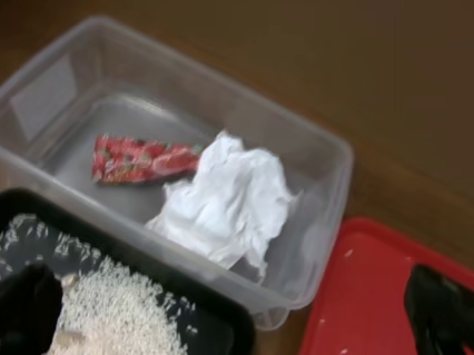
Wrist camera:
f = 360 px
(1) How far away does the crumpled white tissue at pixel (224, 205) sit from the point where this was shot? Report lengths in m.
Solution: about 0.369 meters
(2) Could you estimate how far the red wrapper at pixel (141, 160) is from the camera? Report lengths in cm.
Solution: about 41.3 centimeters
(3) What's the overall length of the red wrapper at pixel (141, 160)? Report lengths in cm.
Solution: about 11.2 centimeters
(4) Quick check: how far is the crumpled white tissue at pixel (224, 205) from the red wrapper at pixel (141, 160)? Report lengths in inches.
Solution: about 4.5 inches
